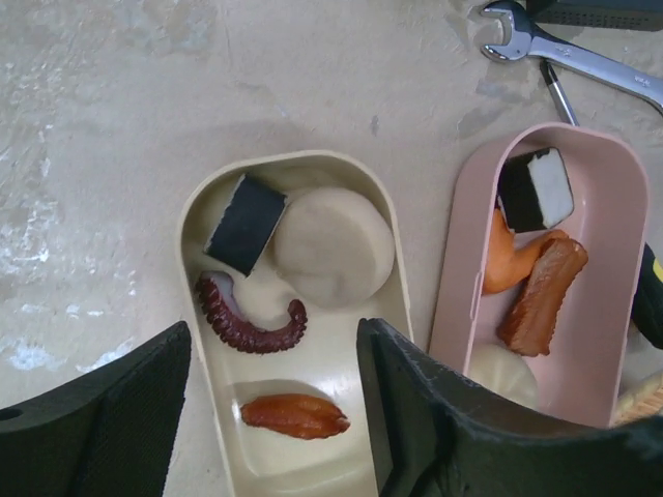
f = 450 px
Is the spot at pixel (30, 343) farther from the camera than the spot at pixel (137, 422), or is it the other way around?
(a) the spot at pixel (30, 343) (b) the spot at pixel (137, 422)
a
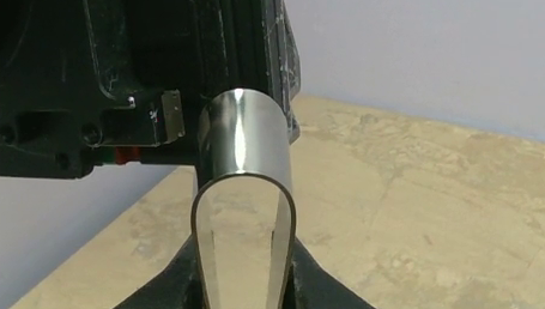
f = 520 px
Is the spot at pixel (53, 83) farther from the camera than the spot at pixel (467, 247), or is it the other way around?
(a) the spot at pixel (53, 83) (b) the spot at pixel (467, 247)
b
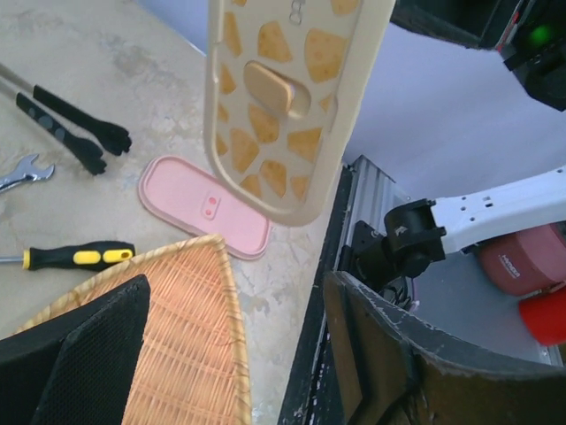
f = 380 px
Is the spot at pixel (228, 352) farther from the camera than the spot at pixel (277, 264), or is it the other way around?
(a) the spot at pixel (228, 352) (b) the spot at pixel (277, 264)
b
